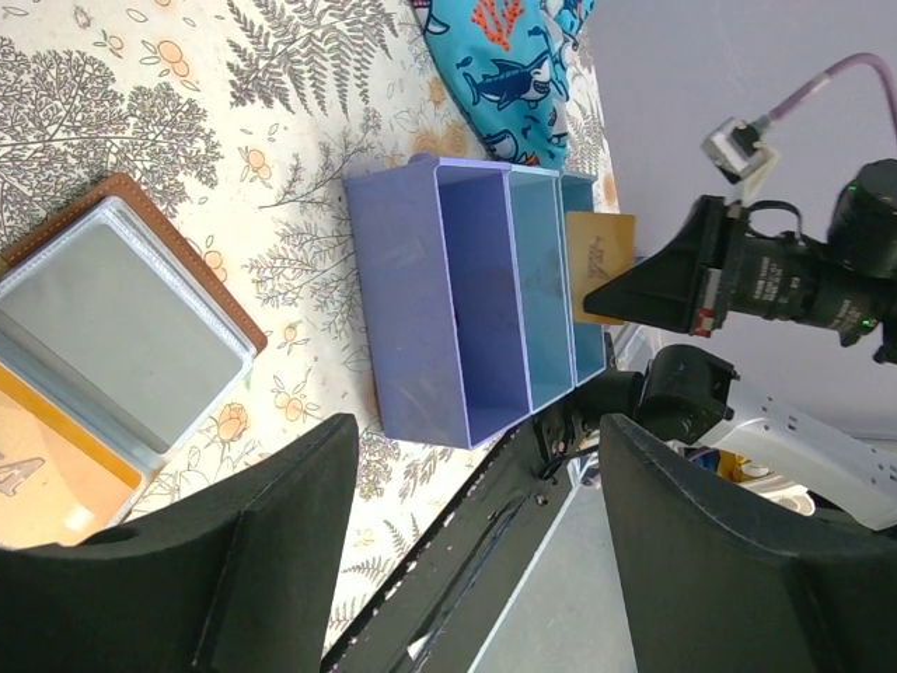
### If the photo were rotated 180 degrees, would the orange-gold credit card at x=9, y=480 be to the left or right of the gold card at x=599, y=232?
Right

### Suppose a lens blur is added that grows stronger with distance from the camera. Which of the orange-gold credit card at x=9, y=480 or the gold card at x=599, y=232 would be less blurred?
The orange-gold credit card

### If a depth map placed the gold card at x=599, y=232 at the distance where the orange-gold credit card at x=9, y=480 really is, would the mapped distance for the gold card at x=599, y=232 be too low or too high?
Too low

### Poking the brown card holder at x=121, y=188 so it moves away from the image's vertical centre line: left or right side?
Right

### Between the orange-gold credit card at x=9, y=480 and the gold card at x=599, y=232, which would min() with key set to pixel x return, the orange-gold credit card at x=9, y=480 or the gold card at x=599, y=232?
The orange-gold credit card

